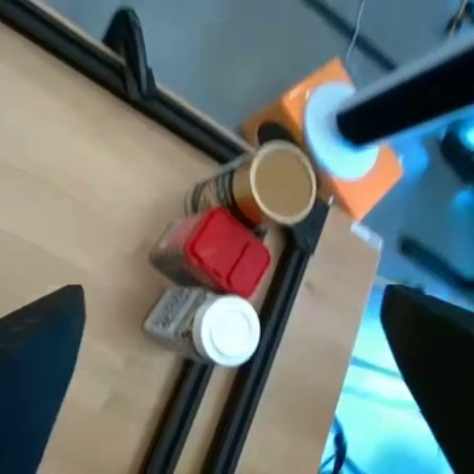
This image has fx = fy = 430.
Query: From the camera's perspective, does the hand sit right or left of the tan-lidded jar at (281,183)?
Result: left
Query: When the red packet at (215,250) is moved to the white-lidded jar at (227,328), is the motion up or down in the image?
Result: down
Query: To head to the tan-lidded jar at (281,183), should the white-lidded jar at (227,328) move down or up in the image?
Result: up
